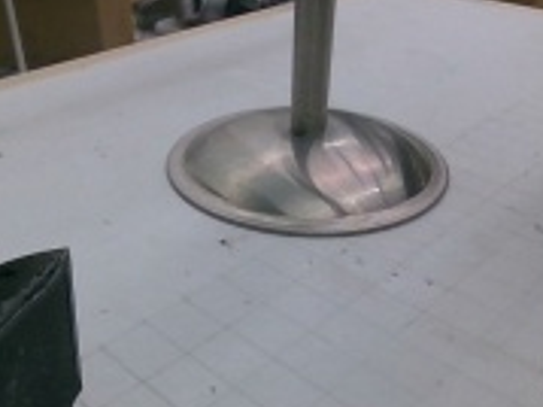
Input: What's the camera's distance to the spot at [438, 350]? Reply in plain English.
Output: I'd say 23.8 cm.
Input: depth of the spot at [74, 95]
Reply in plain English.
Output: Roughly 46.1 cm from the viewpoint.
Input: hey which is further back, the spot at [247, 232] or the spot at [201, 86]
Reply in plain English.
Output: The spot at [201, 86] is more distant.
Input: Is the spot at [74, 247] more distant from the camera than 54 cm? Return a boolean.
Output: False
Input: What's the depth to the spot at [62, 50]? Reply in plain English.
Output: It's 234.6 cm away.
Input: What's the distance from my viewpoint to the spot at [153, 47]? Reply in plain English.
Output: Looks like 56.8 cm.
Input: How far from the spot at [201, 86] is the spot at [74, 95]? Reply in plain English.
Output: It comes to 9.0 cm.
